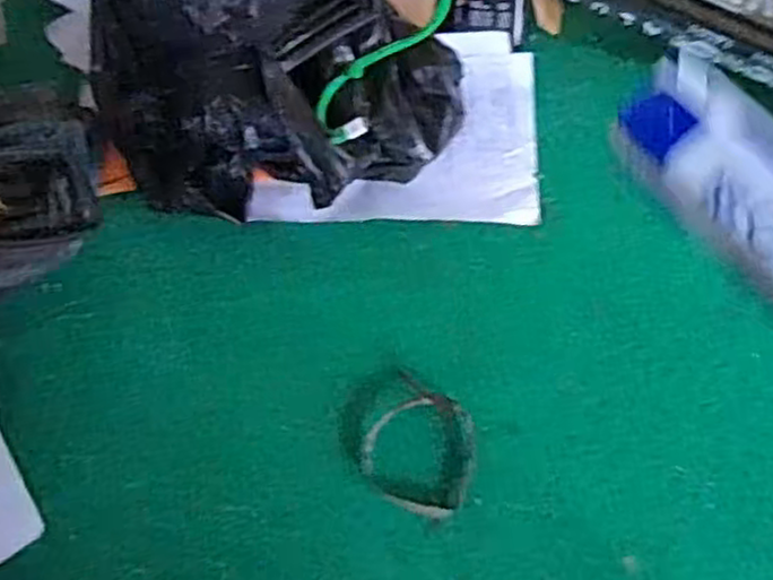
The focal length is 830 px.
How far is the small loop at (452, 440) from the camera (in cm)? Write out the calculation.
Edges: (449, 395), (392, 503)
True size ~ 9.9 cm
Size in pixels = sqrt((449 - 392)**2 + (503 - 395)**2) = 122 px
Distance = focal length * true size / size in pixels = 830 * 9.9 / 122 = 67.4 cm
